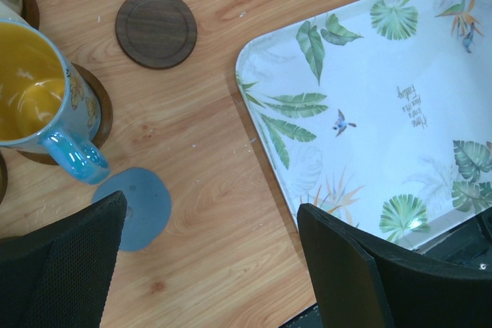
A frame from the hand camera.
Bucketing x into two bins where bin 0 is the right half, which does the grey-blue coaster at (144, 189) fall in, column 0 or column 1? column 1
Moving sideways at a steady speed, the grey-blue coaster at (144, 189) would exit the picture slowest by heading which way, left or right? right
